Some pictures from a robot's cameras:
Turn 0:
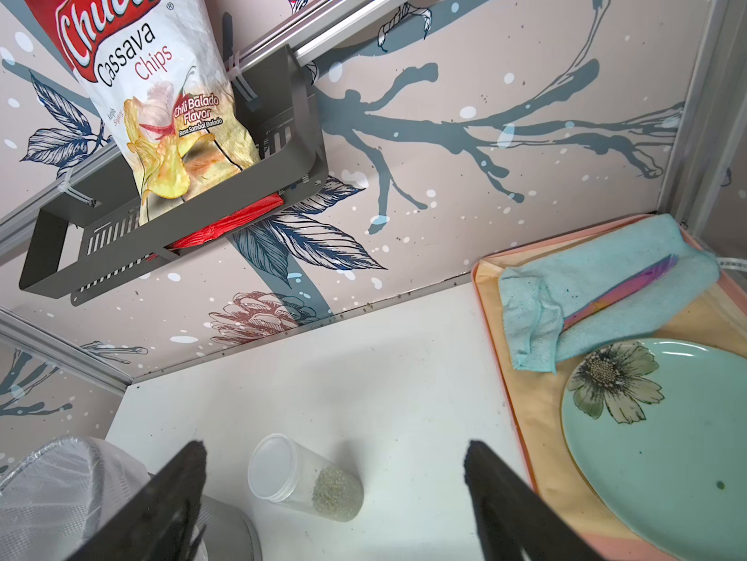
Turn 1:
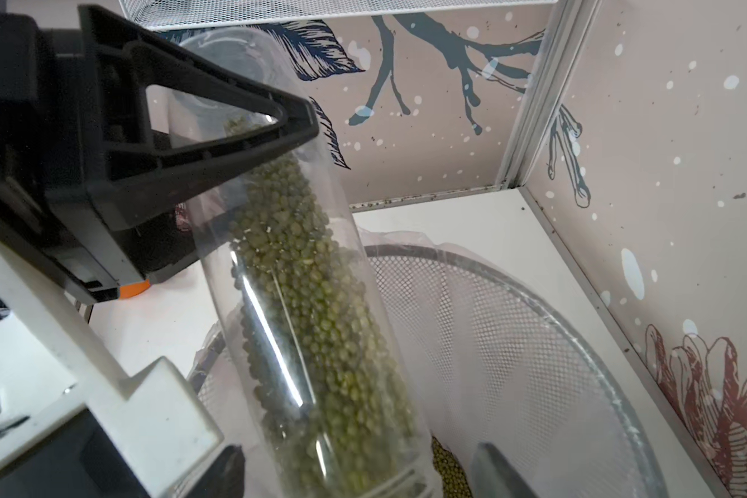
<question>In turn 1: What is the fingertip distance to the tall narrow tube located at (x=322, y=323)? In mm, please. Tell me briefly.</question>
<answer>Something like 44 millimetres.</answer>
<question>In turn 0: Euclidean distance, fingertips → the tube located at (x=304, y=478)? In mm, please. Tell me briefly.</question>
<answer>The fingertips are 260 millimetres from the tube located at (x=304, y=478).</answer>
